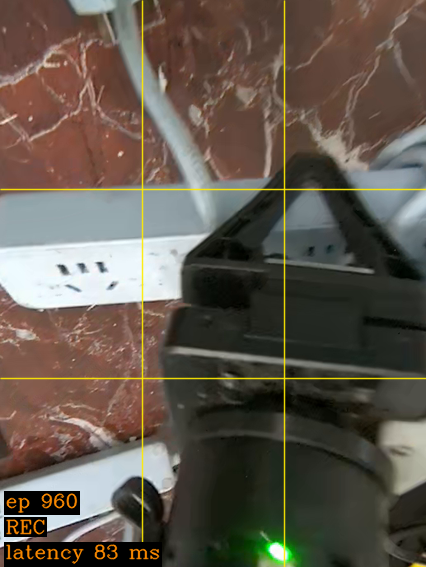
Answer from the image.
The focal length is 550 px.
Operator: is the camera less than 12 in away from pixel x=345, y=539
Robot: Yes
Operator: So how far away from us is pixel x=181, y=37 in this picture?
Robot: 12.1 in
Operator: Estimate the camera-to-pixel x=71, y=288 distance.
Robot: 8.5 in
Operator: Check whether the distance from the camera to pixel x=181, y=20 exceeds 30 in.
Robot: No
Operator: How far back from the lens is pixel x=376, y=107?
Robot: 14.7 in
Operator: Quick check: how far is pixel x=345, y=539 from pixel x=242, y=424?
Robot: 1.4 in
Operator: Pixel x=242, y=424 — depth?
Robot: 5.7 in
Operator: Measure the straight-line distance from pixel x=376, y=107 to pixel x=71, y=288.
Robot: 10.0 in
